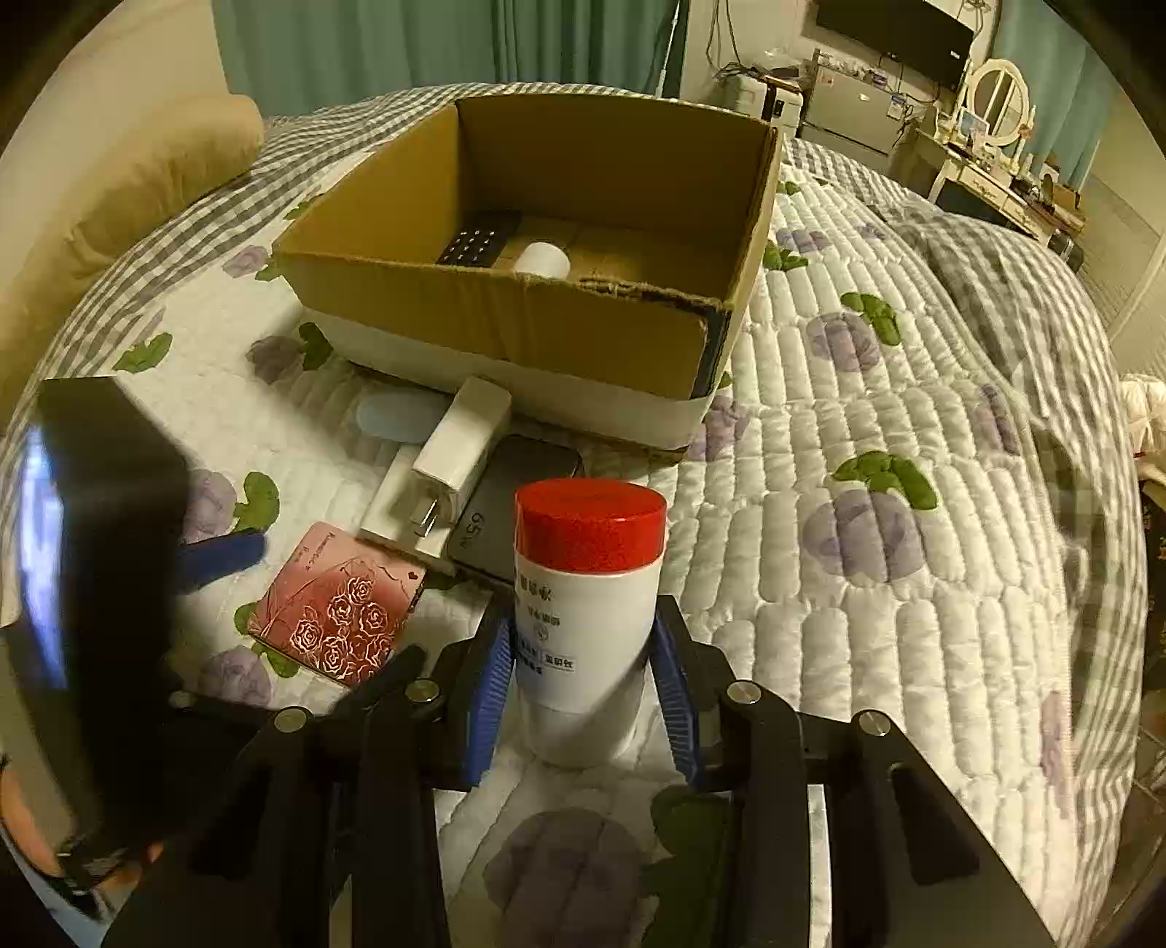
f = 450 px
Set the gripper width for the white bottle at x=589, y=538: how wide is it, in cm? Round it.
Around 3 centimeters across.

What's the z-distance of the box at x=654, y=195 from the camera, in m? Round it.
The depth is 0.26 meters.

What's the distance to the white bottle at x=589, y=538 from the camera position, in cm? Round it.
Depth: 9 centimeters.

